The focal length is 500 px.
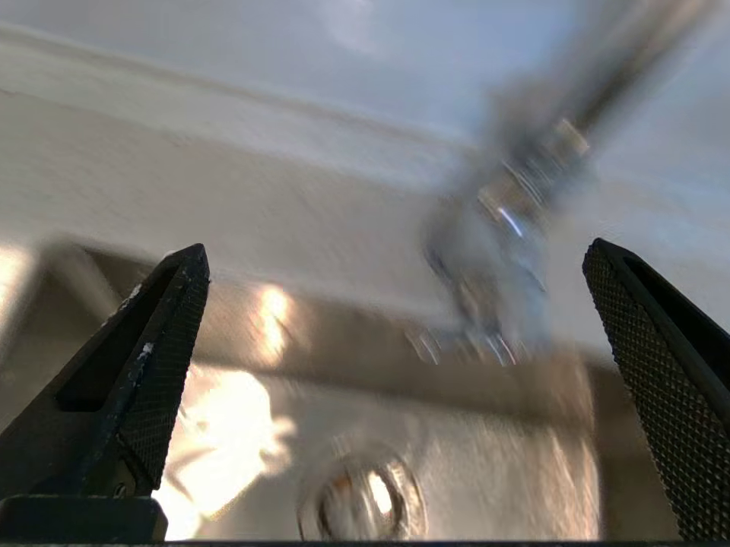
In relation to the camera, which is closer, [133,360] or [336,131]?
[133,360]

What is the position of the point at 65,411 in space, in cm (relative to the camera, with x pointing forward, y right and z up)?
(7.7, -4.8, -2.2)

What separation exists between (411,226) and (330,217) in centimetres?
6.2

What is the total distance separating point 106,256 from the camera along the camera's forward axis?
327mm

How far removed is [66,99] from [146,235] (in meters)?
0.127

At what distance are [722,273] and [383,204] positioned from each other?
265 millimetres

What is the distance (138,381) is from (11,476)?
2.2 centimetres

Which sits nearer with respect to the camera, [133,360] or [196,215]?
[133,360]

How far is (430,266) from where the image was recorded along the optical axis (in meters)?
0.367

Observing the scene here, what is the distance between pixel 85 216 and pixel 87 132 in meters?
0.071

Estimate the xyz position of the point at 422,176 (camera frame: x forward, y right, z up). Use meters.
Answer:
(0.383, 0.043, 0.074)

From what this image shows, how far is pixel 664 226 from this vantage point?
375 millimetres

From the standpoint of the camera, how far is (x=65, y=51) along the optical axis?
1.148 ft

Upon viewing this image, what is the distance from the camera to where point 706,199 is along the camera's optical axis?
0.361 m

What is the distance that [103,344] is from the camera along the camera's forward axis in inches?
3.47

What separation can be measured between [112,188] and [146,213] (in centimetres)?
3.1

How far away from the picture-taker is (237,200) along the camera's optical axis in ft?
1.161

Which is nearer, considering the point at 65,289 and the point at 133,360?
the point at 133,360

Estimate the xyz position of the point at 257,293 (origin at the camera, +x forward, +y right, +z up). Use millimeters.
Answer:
(335, -73, -14)

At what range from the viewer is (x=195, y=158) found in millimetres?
364

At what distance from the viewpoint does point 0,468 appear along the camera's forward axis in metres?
0.065
